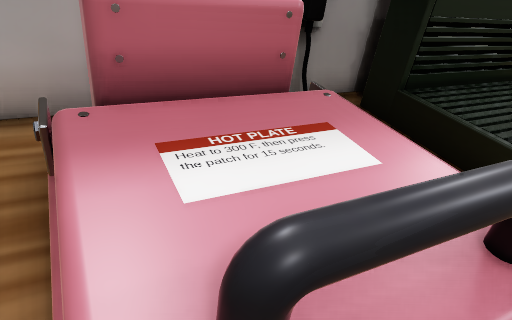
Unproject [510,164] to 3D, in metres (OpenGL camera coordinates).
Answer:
(0.092, -0.002, -0.130)

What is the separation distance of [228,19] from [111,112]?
117 mm

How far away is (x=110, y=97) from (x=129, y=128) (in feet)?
0.206

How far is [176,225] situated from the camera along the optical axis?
160mm

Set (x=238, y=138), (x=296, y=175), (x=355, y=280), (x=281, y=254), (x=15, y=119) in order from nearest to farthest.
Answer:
(x=281, y=254)
(x=355, y=280)
(x=296, y=175)
(x=238, y=138)
(x=15, y=119)

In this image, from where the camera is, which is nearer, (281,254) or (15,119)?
(281,254)

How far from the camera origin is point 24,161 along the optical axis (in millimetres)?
326

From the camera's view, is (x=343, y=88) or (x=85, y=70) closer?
(x=85, y=70)

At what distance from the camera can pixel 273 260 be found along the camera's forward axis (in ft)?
0.273

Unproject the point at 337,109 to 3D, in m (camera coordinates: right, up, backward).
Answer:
(0.068, 0.042, -0.298)

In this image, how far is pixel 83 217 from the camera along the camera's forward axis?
0.157 metres

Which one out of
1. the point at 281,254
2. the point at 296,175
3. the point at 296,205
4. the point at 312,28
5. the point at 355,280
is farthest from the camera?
the point at 312,28

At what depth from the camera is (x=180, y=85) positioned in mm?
296

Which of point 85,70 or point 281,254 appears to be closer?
point 281,254

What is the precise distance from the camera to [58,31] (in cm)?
36.3

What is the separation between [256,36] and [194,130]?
4.54 inches

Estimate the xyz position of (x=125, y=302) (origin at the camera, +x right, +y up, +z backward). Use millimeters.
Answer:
(-45, -50, -125)

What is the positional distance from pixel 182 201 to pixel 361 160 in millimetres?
118

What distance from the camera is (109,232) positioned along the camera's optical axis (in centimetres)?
15.2

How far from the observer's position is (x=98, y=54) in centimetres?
25.7

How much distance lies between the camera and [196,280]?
0.448ft

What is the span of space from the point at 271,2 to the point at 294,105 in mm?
87

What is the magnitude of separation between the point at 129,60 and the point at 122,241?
165 millimetres
